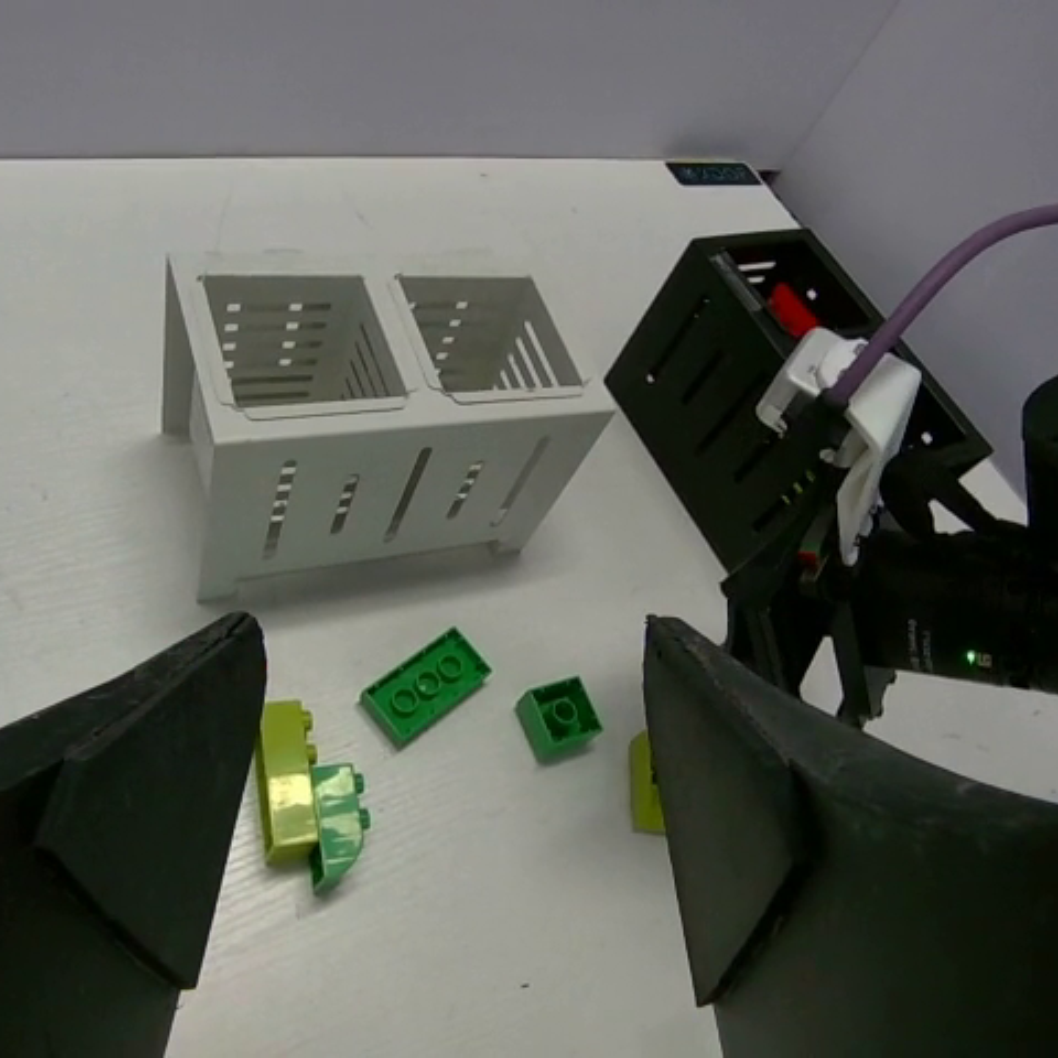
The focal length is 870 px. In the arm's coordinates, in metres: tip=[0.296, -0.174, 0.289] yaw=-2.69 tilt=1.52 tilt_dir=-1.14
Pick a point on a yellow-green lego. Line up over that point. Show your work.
Yellow-green lego: pixel (285, 754)
Spot straight below the gripper: (251, 945)
Offset right in the picture ≈ 0.000 m
Offset up in the picture ≈ 0.071 m
Picture right, in the arm's axes = (cos(yaw), sin(yaw)) = (cos(-2.69), sin(-2.69)) = (-0.900, -0.436)
Picture up, in the arm's axes = (-sin(yaw), cos(yaw)) = (0.436, -0.900)
Move = offset right × picture right + offset up × picture up = 0.000 × (-0.900, -0.436) + 0.071 × (0.436, -0.900) = (0.031, -0.064) m
New position = tip + move = (0.296, -0.174) + (0.031, -0.064) = (0.327, -0.238) m
Length of the move = √(0.031² + (-0.064)²) = 0.071 m
Lined up before the move (within 0.02 m)? 0.071 ≥ 0.02, so no
